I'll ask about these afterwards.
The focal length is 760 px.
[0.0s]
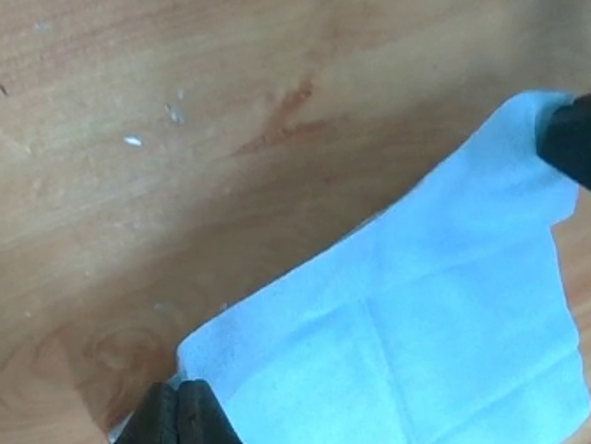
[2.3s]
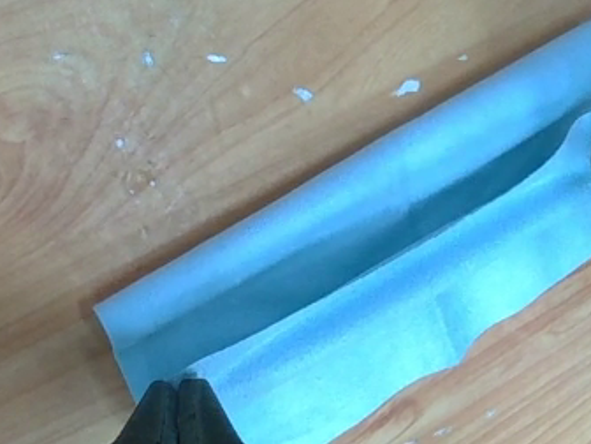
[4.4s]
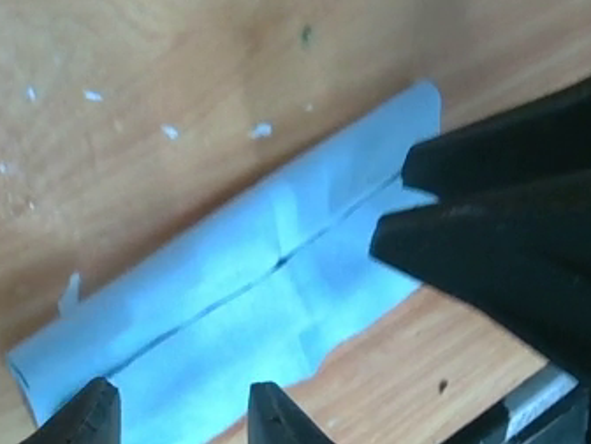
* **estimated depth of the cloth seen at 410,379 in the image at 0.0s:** 8 inches
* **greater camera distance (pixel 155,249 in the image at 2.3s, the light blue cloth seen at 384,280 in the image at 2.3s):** the light blue cloth seen at 384,280 in the image at 2.3s
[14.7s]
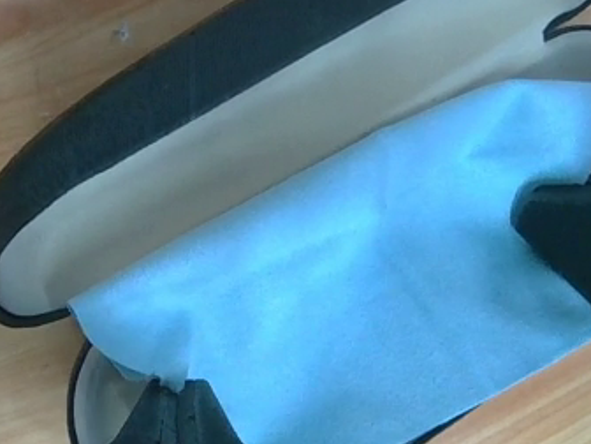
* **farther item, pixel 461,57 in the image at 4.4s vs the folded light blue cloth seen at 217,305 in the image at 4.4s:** pixel 461,57 in the image at 4.4s
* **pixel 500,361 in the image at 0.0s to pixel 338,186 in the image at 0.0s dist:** 3 inches
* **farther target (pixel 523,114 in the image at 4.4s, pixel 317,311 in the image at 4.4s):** pixel 317,311 in the image at 4.4s
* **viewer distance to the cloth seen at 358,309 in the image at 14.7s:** 7 inches
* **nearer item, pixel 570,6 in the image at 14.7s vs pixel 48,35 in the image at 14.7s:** pixel 48,35 in the image at 14.7s
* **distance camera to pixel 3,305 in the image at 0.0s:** 6 inches
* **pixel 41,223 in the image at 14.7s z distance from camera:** 4 inches
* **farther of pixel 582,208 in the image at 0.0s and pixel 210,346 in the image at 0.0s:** pixel 582,208 in the image at 0.0s
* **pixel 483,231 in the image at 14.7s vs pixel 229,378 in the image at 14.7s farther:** pixel 483,231 in the image at 14.7s
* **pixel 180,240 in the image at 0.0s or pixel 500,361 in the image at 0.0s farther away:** pixel 500,361 in the image at 0.0s
